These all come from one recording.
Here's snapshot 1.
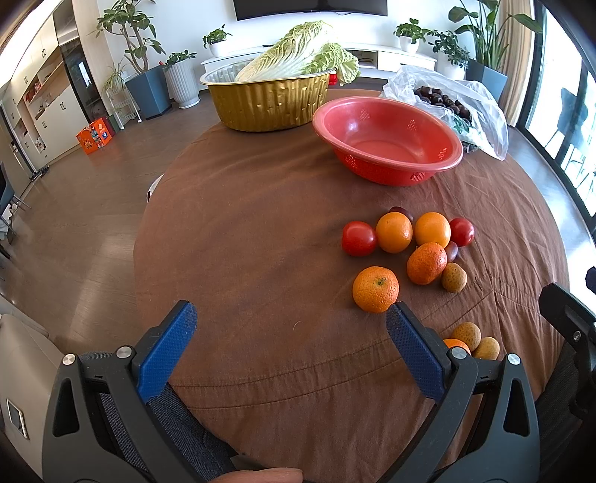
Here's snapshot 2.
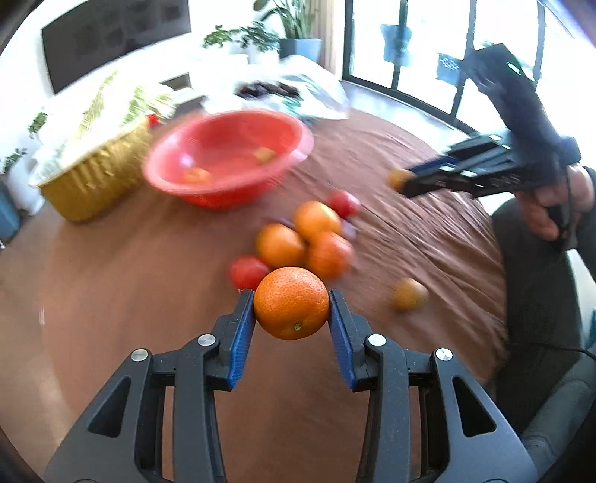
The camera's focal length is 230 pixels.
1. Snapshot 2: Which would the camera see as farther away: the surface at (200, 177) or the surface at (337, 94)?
surface at (337, 94)
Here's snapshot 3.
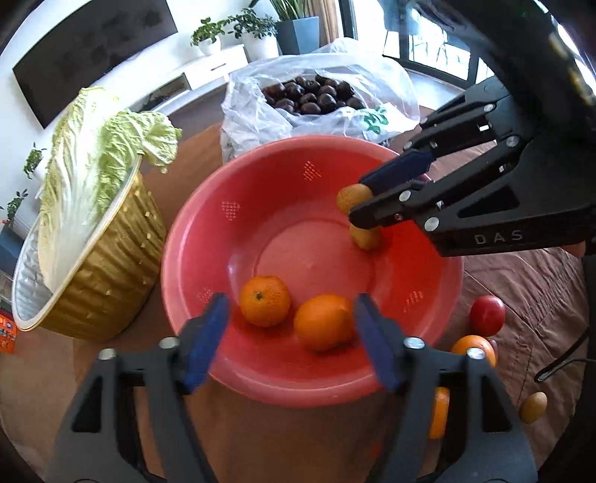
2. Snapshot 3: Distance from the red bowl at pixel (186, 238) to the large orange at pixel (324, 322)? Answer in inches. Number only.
4.3
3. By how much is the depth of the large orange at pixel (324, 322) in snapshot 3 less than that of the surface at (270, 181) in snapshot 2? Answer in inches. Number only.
4.1
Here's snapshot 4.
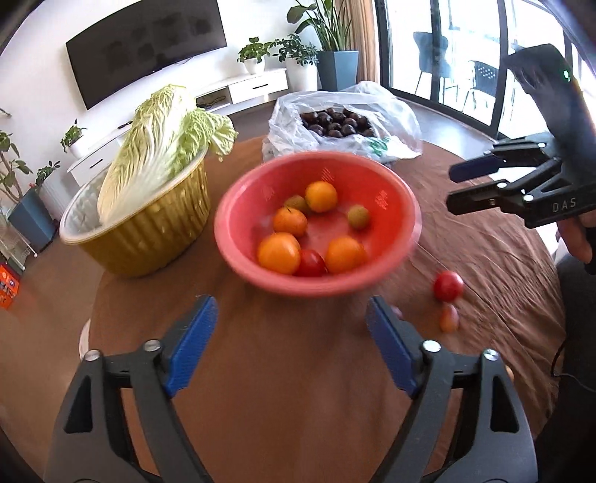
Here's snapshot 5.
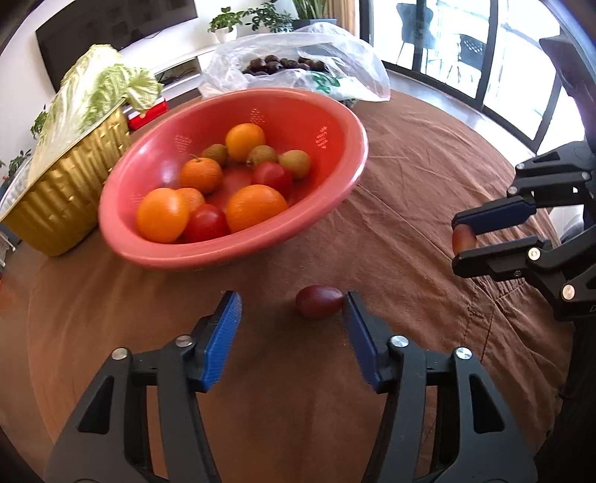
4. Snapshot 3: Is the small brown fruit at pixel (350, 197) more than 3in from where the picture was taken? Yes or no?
Yes.
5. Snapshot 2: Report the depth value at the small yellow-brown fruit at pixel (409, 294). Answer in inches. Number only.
6.3
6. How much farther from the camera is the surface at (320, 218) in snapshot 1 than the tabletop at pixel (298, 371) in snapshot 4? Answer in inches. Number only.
2.7
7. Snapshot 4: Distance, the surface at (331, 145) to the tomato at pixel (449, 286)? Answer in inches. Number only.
8.4
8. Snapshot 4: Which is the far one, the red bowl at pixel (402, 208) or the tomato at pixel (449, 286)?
red bowl
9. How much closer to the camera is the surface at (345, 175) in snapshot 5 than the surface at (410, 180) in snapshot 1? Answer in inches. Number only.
4.7
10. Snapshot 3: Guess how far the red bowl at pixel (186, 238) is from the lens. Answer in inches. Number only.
6.0
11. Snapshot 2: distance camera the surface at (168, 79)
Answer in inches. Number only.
51.8
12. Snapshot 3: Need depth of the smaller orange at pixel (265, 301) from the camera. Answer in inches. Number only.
5.7
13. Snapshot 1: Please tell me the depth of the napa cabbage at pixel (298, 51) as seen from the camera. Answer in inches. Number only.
10.8
